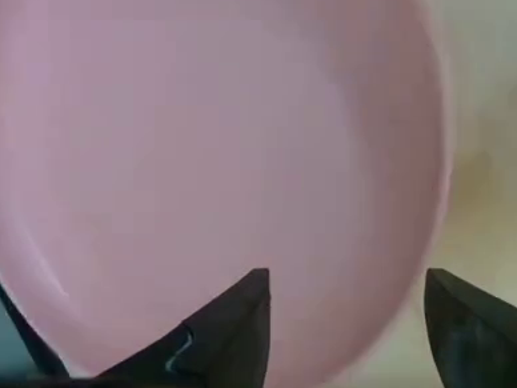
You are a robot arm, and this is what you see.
<question>To reach the pink plate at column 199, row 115, how far do I go left or right, up or down, forward or back? (in centimetres)</question>
<answer>5.7 to the left; 3.4 up; 6.7 forward</answer>
